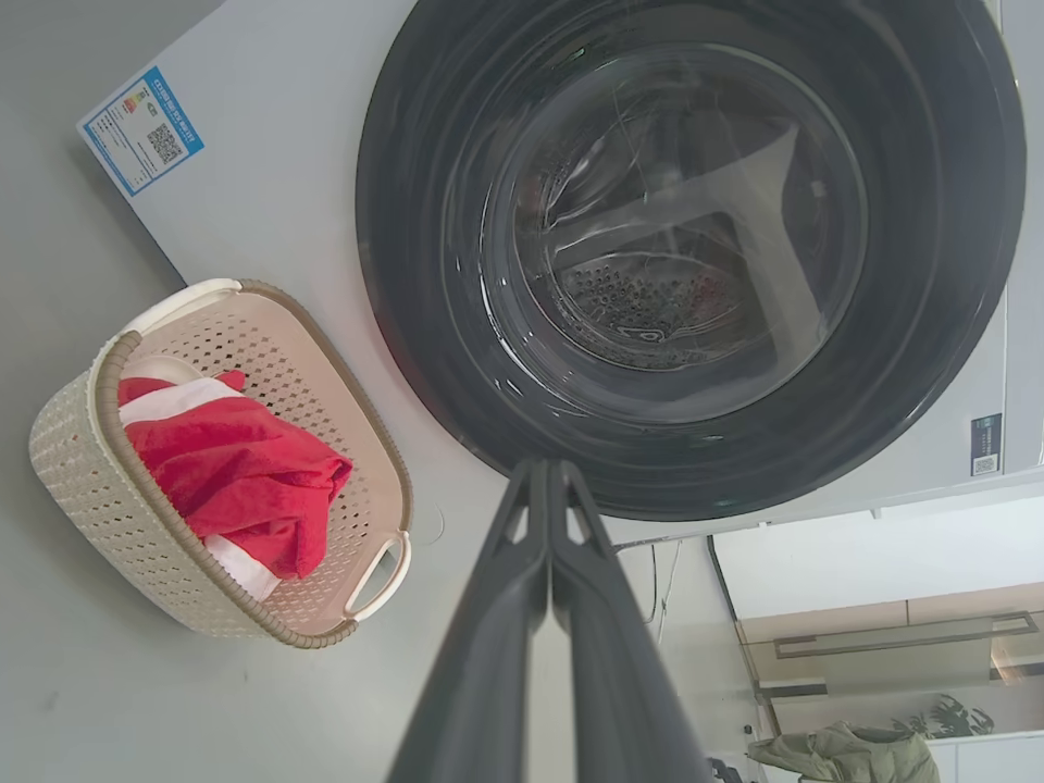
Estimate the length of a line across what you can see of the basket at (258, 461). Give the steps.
Real span ≈ 22.2 cm
Endpoints: (127, 578), (353, 378)
Span in the image = √((353 − 127)² + (578 − 378)²) = 302 px
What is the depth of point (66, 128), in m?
0.446
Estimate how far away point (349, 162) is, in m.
0.391
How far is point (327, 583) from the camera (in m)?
0.441
